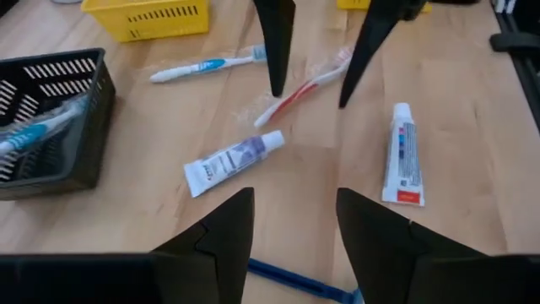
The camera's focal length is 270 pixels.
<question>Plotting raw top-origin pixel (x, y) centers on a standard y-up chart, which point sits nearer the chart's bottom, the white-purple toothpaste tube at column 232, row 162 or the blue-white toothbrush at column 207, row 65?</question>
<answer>the blue-white toothbrush</answer>
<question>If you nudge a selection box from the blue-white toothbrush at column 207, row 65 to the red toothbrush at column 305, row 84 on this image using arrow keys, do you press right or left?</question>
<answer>right</answer>
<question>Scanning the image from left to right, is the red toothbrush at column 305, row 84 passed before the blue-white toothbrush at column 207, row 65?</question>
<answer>no</answer>
